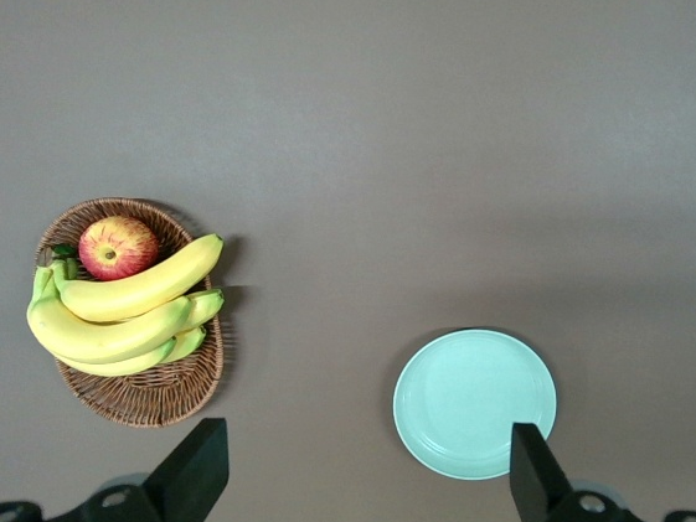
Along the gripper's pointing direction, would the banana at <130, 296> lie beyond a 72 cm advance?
No

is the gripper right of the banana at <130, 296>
Yes

